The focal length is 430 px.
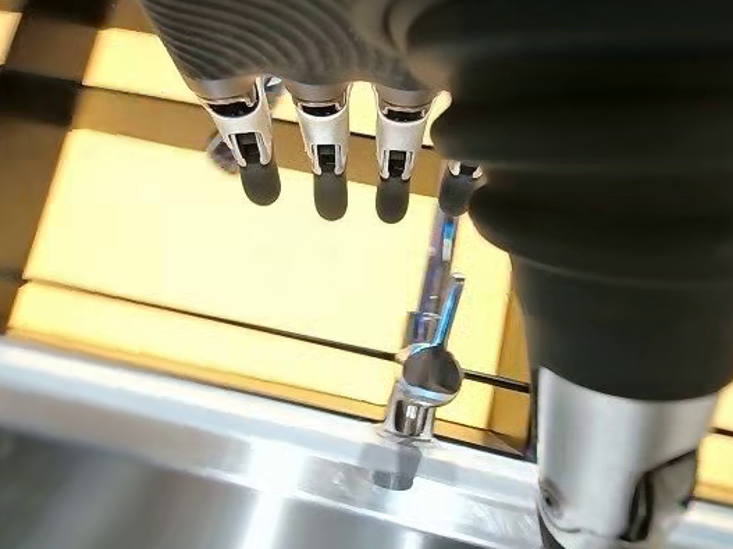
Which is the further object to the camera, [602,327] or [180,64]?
[180,64]

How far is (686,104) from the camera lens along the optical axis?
0.161 feet

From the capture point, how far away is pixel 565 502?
0.079 m

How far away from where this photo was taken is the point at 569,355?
70mm

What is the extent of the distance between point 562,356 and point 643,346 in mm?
11

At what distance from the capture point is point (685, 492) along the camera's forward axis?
71mm

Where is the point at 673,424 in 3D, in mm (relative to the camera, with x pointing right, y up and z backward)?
(46, -23, -66)

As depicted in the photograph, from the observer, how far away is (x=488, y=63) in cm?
5.6

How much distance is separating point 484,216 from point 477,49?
23mm

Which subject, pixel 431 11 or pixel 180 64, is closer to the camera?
pixel 431 11

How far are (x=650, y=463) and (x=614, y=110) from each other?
54 millimetres

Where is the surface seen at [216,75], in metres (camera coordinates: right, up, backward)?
(-0.031, 0.041, -0.091)

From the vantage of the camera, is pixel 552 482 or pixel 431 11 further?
pixel 552 482

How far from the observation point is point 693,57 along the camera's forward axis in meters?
0.048

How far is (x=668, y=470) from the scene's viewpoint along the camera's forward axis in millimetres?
69

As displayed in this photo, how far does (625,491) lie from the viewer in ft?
0.236

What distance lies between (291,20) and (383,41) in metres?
0.018

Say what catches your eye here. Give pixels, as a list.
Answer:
- tap (419,382)
